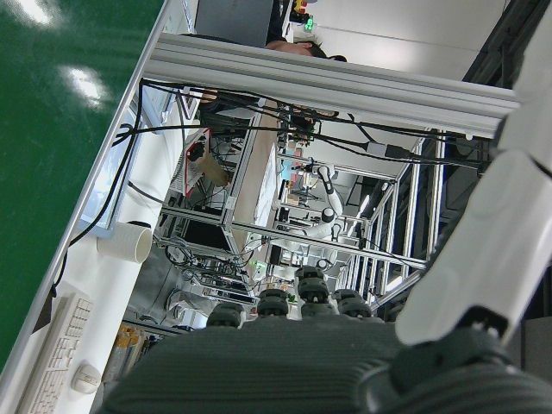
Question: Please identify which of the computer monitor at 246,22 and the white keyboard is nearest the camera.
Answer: white keyboard

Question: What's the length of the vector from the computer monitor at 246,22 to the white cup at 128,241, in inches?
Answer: 29

